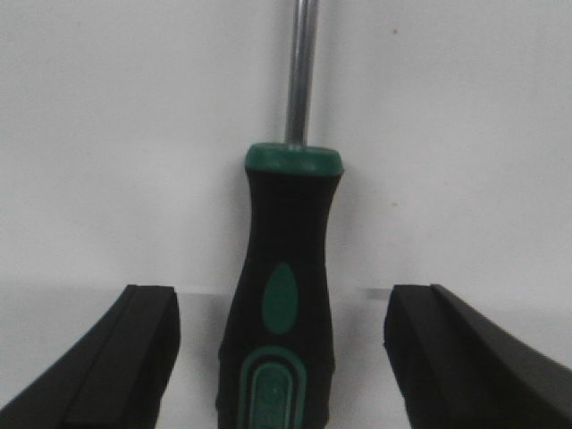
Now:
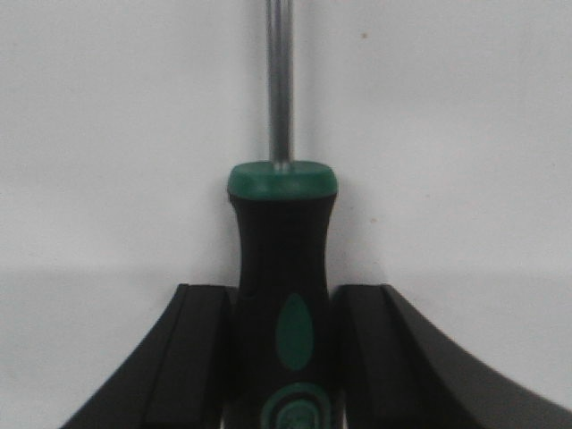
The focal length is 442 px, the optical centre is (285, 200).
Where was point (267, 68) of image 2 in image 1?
[289, 79]
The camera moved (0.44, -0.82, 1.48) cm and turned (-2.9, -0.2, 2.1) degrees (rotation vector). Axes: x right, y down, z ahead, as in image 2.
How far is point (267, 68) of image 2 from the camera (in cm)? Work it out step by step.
Same point in image 1: (289, 79)
Lens distortion: small
With the camera's turn undone = (289, 79) rotated by (2.9, 0.2, -2.1) degrees = (286, 54)
Shift in x = 286 - 267 = 19 px
Pixels from centre = 286 - 285 = 1 px
Depth = (focal length * move right - pixels from centre * move ahead) / shift = (442 * 0.44 - 1 * 1.48) / 19 = (194.48 - 1.48) / 19 = 193 / 19 = 10.2 cm
